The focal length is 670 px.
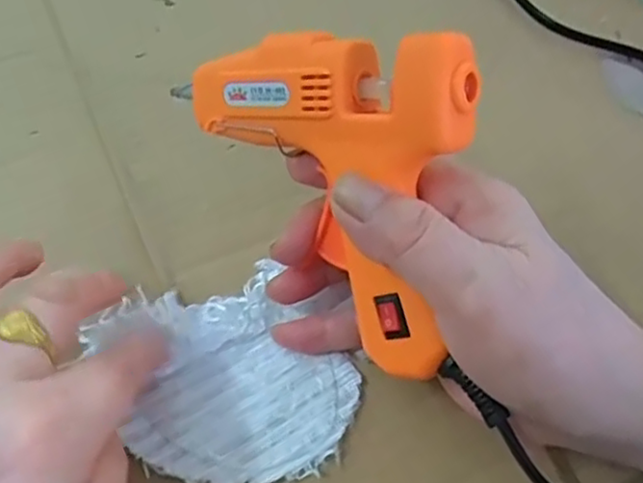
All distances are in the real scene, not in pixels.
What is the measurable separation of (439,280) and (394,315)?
3.0cm

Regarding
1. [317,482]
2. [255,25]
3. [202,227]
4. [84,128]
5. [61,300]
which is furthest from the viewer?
[255,25]

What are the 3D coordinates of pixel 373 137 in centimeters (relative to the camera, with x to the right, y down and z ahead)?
(1.7, -3.3, 21.4)

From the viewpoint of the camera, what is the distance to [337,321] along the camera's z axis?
258 millimetres

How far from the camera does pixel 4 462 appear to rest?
0.175 metres

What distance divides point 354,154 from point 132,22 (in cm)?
19.3

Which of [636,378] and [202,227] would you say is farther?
[202,227]

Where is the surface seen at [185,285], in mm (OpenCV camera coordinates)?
(-56, 18, 279)

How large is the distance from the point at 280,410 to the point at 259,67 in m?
0.126

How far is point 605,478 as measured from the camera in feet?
0.801

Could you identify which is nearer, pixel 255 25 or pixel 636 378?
pixel 636 378

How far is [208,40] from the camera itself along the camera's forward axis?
0.349 metres

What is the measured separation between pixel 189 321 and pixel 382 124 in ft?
0.364

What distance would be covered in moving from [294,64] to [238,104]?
0.099 feet

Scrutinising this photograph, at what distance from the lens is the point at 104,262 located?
0.290 metres

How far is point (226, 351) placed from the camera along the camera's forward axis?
265 mm

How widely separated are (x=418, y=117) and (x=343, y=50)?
36mm

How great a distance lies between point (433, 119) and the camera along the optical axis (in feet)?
0.657

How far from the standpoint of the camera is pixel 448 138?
0.202 m

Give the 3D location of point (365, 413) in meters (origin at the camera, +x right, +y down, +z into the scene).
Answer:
(0.016, 0.064, 0.253)

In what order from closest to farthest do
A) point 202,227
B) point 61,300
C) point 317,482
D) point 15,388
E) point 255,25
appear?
point 15,388 → point 61,300 → point 317,482 → point 202,227 → point 255,25

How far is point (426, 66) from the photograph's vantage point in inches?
7.75

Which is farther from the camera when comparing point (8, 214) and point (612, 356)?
point (8, 214)
